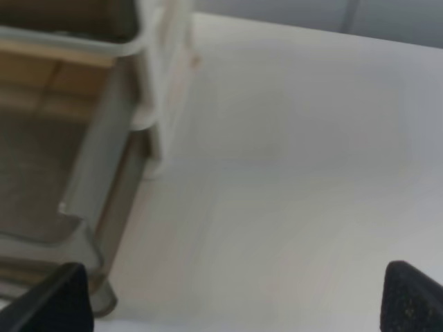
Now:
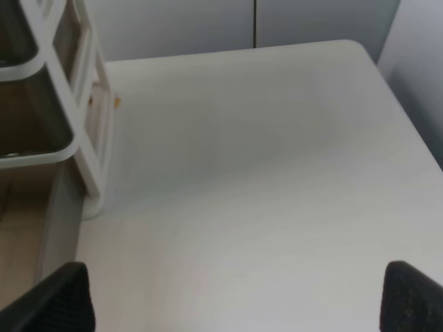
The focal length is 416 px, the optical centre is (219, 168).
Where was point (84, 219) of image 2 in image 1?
[143, 179]
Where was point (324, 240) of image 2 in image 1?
[362, 266]
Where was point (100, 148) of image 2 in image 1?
[172, 112]
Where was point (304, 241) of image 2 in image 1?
[344, 261]
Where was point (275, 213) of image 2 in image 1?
[323, 225]
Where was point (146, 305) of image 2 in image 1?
[184, 279]
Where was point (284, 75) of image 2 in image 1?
[370, 74]
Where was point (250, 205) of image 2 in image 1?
[300, 210]
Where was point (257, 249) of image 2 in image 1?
[297, 256]
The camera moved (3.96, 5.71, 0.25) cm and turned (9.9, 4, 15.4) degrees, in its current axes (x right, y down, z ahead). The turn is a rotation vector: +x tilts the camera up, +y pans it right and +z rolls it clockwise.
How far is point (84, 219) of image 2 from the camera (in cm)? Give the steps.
Same point in image 1: (143, 179)
Lens distortion: small
Corrected for the turn = (143, 179) rotated by (-9.9, -4, -15.4) degrees = (126, 277)
Disparity in y = 277 - 219 = 58 px
Pixels from centre = 277 - 168 = 109 px
Depth = (focal length × move down - pixels from centre × move ahead) / disparity = (416 × 5.71 - 109 × 0.25) / 58 = (2375.36 - 27.25) / 58 = 2348.11 / 58 = 40.5 cm
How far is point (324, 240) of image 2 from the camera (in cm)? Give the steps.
Same point in image 1: (362, 266)
Lens distortion: small
Corrected for the turn = (362, 266) rotated by (-9.9, -4, -15.4) degrees = (368, 302)
Disparity in y = 302 - 240 = 62 px
Pixels from centre = 302 - 168 = 134 px
Depth = (focal length × move down - pixels from centre × move ahead) / disparity = (416 × 5.71 - 134 × 0.25) / 62 = (2375.36 - 33.5) / 62 = 2341.86 / 62 = 37.8 cm
